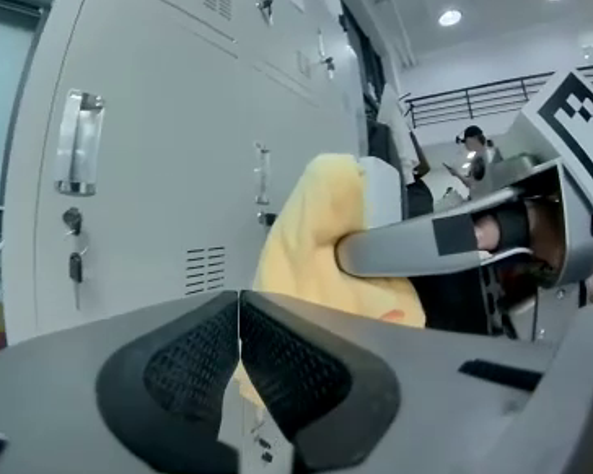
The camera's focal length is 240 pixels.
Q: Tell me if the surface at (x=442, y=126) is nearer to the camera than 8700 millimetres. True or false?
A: True.
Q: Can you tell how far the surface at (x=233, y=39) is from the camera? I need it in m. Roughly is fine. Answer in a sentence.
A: Measured from the camera, the surface at (x=233, y=39) is 0.33 metres away.
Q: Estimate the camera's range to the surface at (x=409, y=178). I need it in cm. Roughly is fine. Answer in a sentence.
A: From where the picture was taken, the surface at (x=409, y=178) is about 162 centimetres away.
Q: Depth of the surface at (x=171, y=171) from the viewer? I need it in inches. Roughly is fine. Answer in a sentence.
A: Measured from the camera, the surface at (x=171, y=171) is 11 inches away.
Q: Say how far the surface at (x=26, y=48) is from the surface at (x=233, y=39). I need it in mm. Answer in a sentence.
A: A string stretched from the surface at (x=26, y=48) to the surface at (x=233, y=39) would measure 918 millimetres.
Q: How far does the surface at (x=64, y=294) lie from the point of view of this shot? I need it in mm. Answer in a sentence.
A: Along the camera's viewing axis, the surface at (x=64, y=294) is 181 millimetres out.
